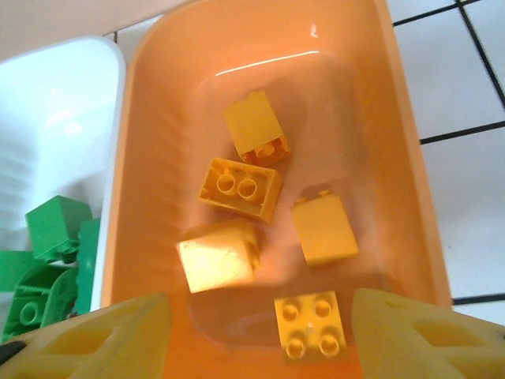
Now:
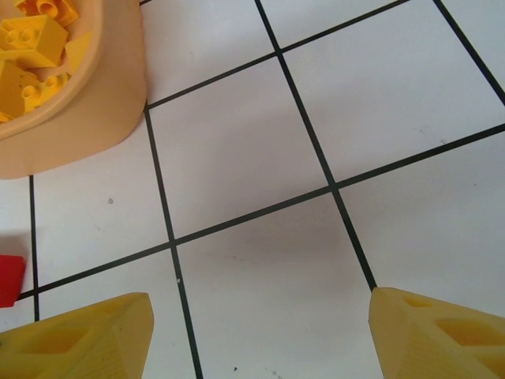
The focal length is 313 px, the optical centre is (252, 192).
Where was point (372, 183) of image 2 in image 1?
out of view
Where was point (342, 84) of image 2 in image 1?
out of view
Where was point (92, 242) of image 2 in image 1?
out of view
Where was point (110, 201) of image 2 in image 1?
out of view
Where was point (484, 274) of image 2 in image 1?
out of view
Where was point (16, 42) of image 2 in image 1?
[232, 193]
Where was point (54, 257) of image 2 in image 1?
out of view
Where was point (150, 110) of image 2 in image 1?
hidden
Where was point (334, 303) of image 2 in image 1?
out of view
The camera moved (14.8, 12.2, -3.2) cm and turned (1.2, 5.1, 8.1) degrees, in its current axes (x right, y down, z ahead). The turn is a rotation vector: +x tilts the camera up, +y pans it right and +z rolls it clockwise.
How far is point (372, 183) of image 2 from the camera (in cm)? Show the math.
In image 1: out of view, so can't triangulate
Depth by eye ≈ 16.8 cm
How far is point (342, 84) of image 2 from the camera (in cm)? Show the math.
In image 1: out of view, so can't triangulate
Depth by eye ≈ 18.9 cm
